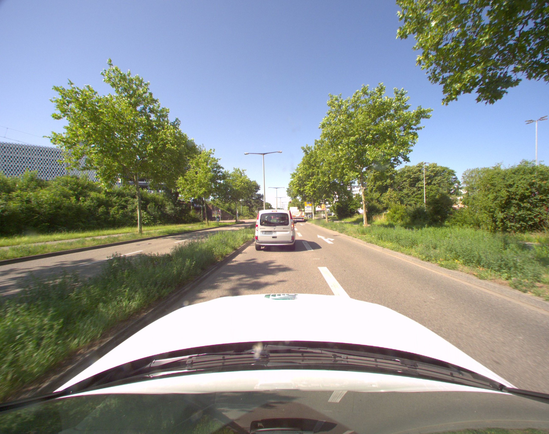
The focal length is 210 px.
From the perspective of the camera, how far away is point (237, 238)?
35.4 feet

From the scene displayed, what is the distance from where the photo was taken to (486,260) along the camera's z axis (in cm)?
472

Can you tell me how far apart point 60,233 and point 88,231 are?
2.49 meters

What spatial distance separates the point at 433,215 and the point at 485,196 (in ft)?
22.5

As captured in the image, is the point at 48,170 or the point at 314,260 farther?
the point at 48,170

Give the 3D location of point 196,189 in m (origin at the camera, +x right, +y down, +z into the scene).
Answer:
(-10.80, -3.42, 27.16)

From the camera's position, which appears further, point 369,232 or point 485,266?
point 369,232

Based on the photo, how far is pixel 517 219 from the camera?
11.3 metres

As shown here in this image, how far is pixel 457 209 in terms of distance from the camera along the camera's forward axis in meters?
17.3

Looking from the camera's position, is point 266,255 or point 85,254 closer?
point 266,255

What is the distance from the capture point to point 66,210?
20540 millimetres

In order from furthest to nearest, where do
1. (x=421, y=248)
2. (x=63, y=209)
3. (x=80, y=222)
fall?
(x=80, y=222) → (x=63, y=209) → (x=421, y=248)

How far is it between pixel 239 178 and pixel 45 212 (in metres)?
31.9

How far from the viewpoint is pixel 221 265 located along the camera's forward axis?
6271 mm

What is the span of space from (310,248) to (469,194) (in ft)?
37.6

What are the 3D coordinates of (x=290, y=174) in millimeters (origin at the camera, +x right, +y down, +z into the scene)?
(2749, -9030, 46101)

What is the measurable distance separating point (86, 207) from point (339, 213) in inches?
1725

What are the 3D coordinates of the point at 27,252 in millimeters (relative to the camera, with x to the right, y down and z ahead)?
(-10179, 1463, 8333)

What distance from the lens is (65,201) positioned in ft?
71.4

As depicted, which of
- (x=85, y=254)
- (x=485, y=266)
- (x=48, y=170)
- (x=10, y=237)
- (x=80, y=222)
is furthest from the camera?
(x=48, y=170)

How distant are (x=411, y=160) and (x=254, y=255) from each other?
12.9 meters

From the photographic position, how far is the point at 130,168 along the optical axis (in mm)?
16490

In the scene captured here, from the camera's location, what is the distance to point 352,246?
9.63 meters
